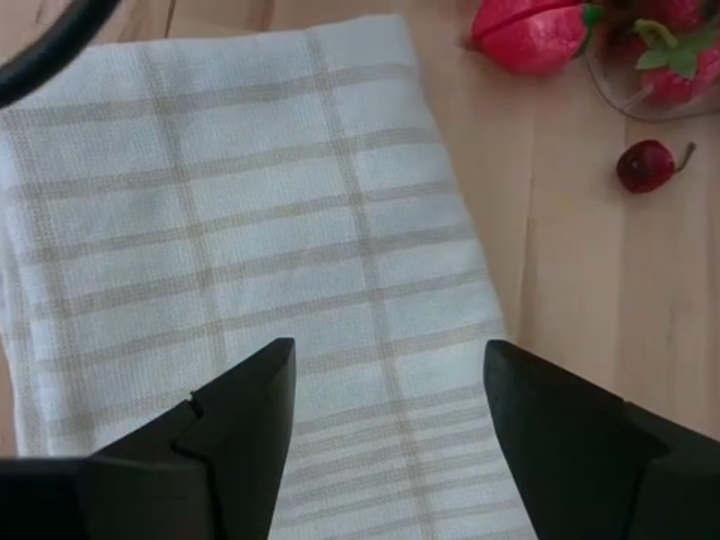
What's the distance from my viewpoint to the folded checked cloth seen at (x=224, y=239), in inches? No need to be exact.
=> about 7 in
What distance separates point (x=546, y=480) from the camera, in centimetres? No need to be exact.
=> about 8 cm
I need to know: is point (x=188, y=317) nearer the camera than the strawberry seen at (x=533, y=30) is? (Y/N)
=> Y
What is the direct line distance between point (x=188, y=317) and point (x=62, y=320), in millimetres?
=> about 41 mm
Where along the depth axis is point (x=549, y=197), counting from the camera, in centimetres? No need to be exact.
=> about 23 cm
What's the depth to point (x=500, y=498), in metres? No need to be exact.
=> about 0.18 m
